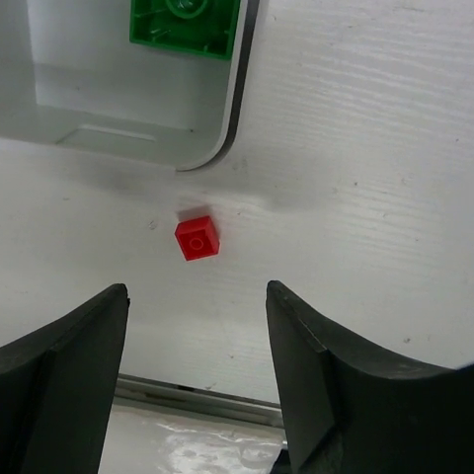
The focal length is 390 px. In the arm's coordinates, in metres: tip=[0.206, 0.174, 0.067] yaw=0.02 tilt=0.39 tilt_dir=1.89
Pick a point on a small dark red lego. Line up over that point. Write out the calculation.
Small dark red lego: pixel (198, 239)
Going straight down, the gripper lands at: (208, 242)
Offset right in the image ≈ -0.004 m
Offset up in the image ≈ 0.003 m
Image right, in the arm's axes = (cos(yaw), sin(yaw)) = (cos(0.02), sin(0.02)) = (1.000, 0.020)
Image up, in the arm's axes = (-sin(yaw), cos(yaw)) = (-0.020, 1.000)
Move = offset right × image right + offset up × image up = -0.004 × (1.000, 0.020) + 0.003 × (-0.020, 1.000) = (-0.004, 0.003) m
Target = tip + move = (0.206, 0.174) + (-0.004, 0.003) = (0.202, 0.177) m
Distance to move = √((-0.004)² + 0.003²) = 0.005 m
Lined up before moving (within 0.02 m)? 0.005 < 0.02, so yes
